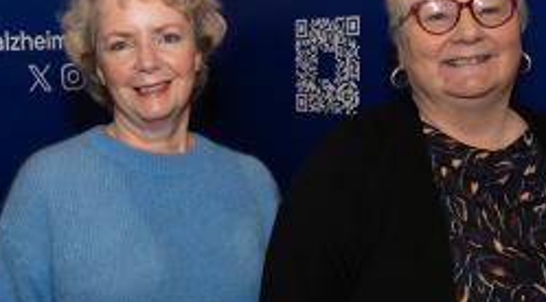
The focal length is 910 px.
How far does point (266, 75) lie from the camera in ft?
9.08

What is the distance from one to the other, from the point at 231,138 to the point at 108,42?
1.35 meters

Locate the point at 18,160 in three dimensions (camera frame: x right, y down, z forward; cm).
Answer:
(-74, 3, 257)

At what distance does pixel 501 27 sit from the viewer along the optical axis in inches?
60.7

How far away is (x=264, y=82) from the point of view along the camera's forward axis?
9.11 ft

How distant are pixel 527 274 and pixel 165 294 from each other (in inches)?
22.6

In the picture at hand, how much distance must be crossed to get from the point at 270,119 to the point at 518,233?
1.37 meters

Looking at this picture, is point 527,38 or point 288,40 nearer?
point 527,38

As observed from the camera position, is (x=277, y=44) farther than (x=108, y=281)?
Yes

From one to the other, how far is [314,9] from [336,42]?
132 millimetres

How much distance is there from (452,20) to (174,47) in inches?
18.7

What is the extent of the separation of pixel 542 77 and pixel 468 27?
1.74ft

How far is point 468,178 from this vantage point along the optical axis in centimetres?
151

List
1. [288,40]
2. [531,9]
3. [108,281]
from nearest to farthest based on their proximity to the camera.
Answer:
[108,281]
[531,9]
[288,40]

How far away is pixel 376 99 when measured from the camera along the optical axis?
7.79ft

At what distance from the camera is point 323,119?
8.43ft

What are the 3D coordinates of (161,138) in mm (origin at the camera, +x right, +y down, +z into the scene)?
(-205, -22, 1651)

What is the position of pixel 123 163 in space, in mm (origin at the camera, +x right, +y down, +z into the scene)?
(-262, 21, 1583)

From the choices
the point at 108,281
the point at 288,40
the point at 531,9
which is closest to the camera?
the point at 108,281

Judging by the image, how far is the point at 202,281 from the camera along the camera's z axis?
1539 mm

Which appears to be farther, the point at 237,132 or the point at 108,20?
the point at 237,132

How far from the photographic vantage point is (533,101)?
79.4 inches

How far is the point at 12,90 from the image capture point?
2546 mm
